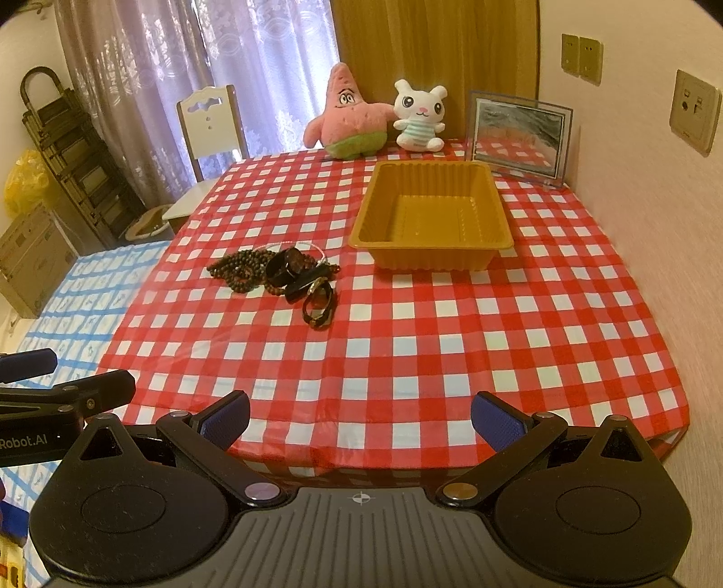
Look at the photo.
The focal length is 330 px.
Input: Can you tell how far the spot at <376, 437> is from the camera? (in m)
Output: 0.312
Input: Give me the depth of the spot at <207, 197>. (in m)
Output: 0.740
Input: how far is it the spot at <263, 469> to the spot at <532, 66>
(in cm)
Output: 97.6
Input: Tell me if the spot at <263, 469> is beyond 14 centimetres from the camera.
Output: Yes
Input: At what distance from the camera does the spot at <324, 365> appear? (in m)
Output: 0.380
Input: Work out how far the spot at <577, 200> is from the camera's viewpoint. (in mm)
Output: 540
